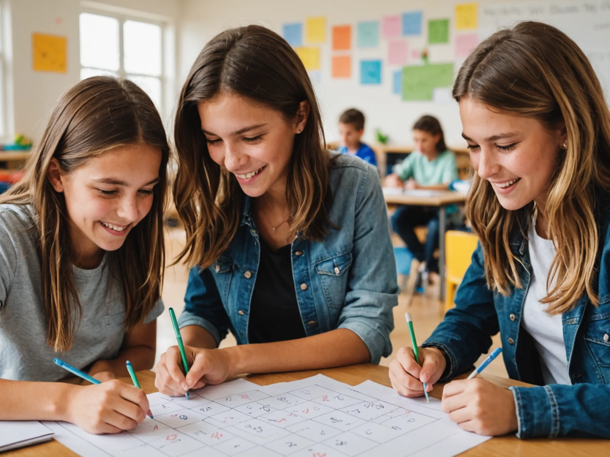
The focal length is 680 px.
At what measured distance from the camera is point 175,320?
3.61 feet

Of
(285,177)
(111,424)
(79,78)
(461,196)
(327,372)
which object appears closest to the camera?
(111,424)

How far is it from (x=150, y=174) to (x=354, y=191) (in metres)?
0.41

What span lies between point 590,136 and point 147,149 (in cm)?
75

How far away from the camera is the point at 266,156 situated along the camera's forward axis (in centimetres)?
128

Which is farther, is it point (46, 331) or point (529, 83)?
point (46, 331)

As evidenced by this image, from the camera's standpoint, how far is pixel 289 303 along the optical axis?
140cm

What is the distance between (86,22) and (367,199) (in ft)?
22.3

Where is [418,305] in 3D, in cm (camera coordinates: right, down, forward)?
(73, 49, 436)

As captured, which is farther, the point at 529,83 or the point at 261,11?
the point at 261,11

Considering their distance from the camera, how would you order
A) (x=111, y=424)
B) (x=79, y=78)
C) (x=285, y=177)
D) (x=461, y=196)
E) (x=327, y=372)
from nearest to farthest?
(x=111, y=424) < (x=327, y=372) < (x=285, y=177) < (x=461, y=196) < (x=79, y=78)

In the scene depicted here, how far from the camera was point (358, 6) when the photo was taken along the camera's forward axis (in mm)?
7050

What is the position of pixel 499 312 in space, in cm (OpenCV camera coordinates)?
(36, 16, 127)

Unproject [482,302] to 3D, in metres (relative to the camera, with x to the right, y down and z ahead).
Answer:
(0.34, 0.14, 1.31)

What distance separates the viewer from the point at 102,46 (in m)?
7.53

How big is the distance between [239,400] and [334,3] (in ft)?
22.0

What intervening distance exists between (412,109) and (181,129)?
5.62 metres

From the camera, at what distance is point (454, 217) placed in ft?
15.5

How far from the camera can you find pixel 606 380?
111 centimetres

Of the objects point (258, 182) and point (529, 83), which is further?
point (258, 182)

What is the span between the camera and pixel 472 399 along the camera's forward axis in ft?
2.99

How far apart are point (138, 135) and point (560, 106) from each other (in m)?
0.71

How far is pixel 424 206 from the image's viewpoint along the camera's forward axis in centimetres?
492
